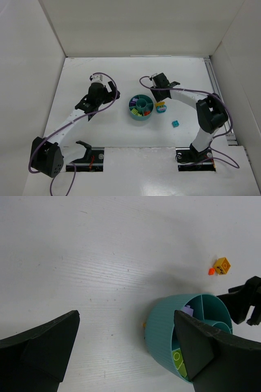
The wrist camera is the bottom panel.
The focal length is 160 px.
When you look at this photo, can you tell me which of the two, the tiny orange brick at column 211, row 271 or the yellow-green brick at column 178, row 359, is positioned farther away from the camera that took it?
The tiny orange brick

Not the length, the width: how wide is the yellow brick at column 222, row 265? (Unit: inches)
1.7 inches

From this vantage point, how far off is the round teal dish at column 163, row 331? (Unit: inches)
9.6 inches

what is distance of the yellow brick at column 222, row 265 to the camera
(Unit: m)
0.402 metres

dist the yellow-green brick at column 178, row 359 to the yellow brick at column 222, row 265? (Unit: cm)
27.6 centimetres

